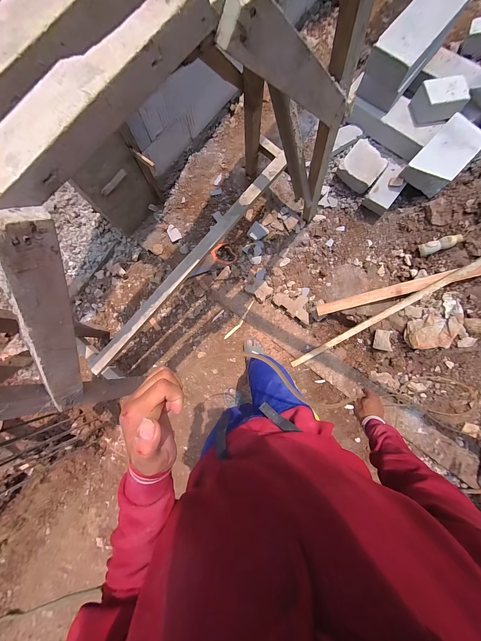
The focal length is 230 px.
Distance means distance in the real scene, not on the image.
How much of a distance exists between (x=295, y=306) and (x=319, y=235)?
17.62 inches

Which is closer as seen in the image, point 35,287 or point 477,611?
point 477,611

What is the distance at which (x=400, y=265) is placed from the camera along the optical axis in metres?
1.307

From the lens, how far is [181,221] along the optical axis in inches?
60.46

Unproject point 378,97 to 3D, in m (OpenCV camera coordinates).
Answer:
(0.706, -1.136, 1.196)

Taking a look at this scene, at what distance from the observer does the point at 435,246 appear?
1.238 meters

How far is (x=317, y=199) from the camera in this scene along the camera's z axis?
120.5 centimetres

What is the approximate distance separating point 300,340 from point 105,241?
142.0 cm

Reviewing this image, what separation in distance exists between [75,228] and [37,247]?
4.977ft

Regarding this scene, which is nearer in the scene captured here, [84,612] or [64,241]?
[84,612]

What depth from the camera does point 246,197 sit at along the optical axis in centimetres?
116.2

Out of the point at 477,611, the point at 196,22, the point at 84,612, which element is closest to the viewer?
the point at 477,611

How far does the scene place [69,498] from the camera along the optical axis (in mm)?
1566

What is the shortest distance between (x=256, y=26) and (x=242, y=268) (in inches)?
46.79

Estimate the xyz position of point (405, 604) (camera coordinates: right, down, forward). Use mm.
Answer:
(110, 190, 157)

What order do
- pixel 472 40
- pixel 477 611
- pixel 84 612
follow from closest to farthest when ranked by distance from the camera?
pixel 477 611
pixel 84 612
pixel 472 40

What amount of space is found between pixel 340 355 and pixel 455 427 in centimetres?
75.1

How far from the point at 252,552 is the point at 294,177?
121.5 cm

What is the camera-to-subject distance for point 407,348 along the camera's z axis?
1340mm

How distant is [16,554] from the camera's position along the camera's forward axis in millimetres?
1544

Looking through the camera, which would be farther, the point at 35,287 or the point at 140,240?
the point at 140,240

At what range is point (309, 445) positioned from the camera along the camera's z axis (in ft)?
1.319

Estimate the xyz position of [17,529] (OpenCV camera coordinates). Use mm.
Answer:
(-1456, 1365, 1528)
